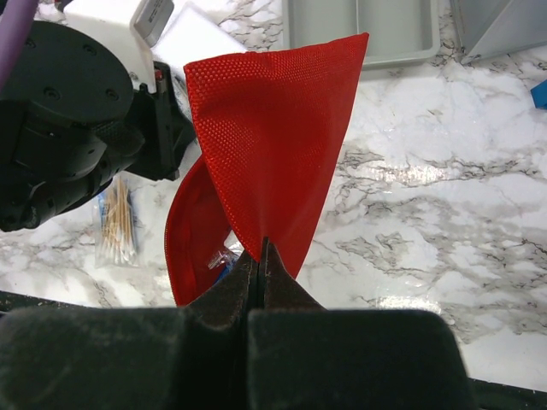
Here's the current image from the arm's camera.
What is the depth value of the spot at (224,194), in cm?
10.6 cm.
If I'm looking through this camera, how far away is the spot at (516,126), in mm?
318 mm.
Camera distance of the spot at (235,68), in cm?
10.1 cm.
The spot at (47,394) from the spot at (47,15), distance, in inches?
21.6 in.
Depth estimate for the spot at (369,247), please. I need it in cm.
34.4 cm.
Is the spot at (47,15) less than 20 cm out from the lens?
No.
